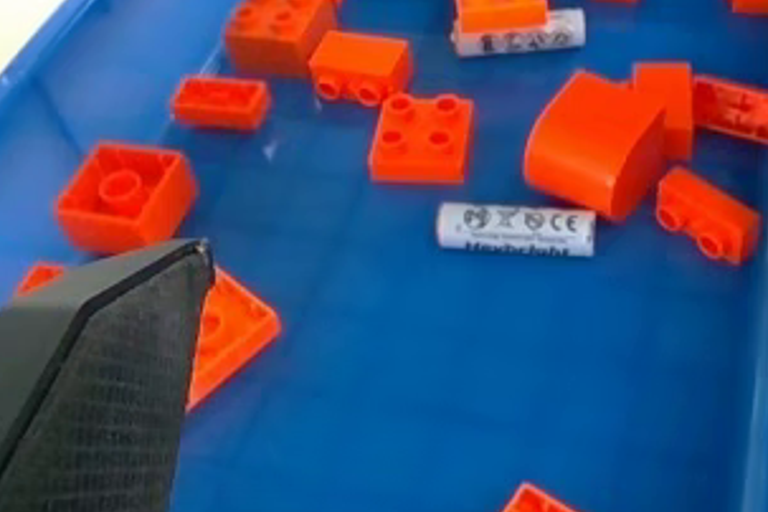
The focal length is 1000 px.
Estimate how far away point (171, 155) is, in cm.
29.0
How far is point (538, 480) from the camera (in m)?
0.234
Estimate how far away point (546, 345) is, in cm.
26.1
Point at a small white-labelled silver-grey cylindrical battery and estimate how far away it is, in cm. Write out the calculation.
Pixel: (467, 226)
Endpoints: (436, 225), (593, 234)
Apparent size = sqrt((593 - 436)^2 + (234 - 225)^2) = 157 px
True size ≈ 4.3 cm
Depth = focal length * true size / apparent size = 1000 * 4.3 / 157 = 27.4 cm
